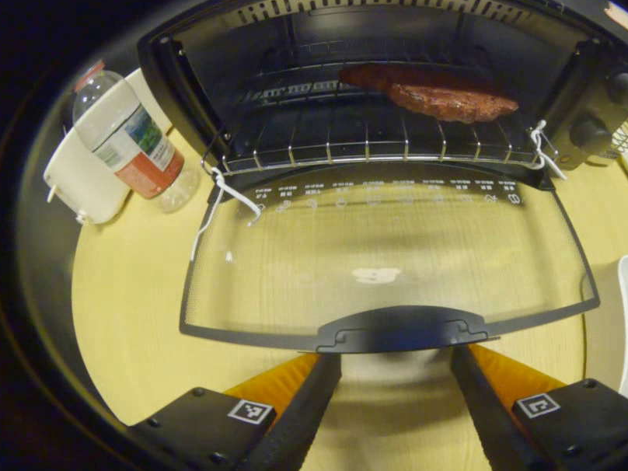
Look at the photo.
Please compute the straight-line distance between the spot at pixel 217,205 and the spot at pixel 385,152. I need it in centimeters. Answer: ~13.0 centimeters.
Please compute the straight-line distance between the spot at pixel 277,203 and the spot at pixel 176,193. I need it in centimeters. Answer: ~11.7 centimeters.
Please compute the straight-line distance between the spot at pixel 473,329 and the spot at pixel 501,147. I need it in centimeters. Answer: ~13.5 centimeters.
